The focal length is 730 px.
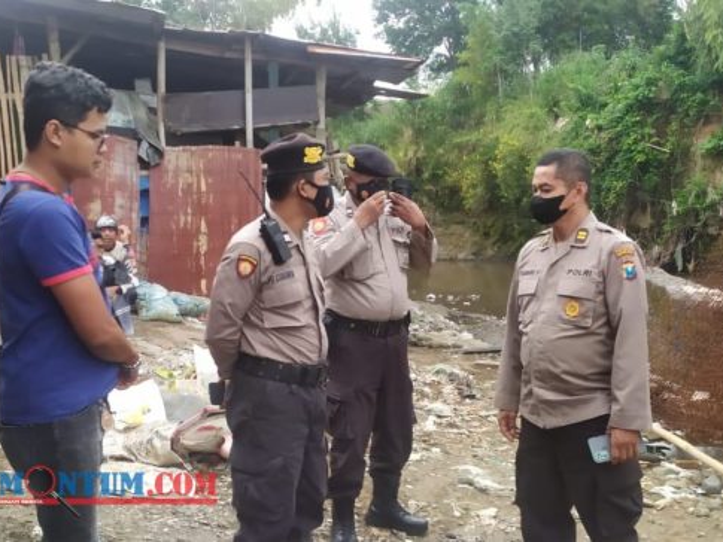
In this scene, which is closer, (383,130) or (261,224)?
(261,224)

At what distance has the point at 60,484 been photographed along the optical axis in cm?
207

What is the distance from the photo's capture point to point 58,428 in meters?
2.00

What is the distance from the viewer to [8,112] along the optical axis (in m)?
7.48

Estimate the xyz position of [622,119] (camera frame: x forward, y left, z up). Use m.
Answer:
(16.27, -5.83, 3.38)

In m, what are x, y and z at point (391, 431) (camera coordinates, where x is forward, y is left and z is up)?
(3.61, -0.15, -0.79)

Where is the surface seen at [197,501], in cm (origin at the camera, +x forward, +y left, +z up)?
(389, 86, -121)

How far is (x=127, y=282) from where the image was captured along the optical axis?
5251 mm

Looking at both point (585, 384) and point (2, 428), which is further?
point (585, 384)

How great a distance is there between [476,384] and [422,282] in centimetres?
1046

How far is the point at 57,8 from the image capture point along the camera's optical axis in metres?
7.85

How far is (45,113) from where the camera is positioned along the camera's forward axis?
205 centimetres

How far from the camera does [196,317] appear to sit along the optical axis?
7.86 metres

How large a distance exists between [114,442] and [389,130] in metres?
25.2

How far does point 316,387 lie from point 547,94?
2146cm

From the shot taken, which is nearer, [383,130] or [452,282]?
[452,282]

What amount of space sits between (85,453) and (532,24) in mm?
27147

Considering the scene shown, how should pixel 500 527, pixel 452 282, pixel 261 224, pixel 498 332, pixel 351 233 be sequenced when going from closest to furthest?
pixel 261 224 < pixel 351 233 < pixel 500 527 < pixel 498 332 < pixel 452 282

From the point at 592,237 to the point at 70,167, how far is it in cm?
185

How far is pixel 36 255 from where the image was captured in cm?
191

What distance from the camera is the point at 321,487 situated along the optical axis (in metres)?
2.76

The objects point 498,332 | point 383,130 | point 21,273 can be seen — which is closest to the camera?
point 21,273

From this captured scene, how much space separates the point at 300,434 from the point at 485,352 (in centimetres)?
687
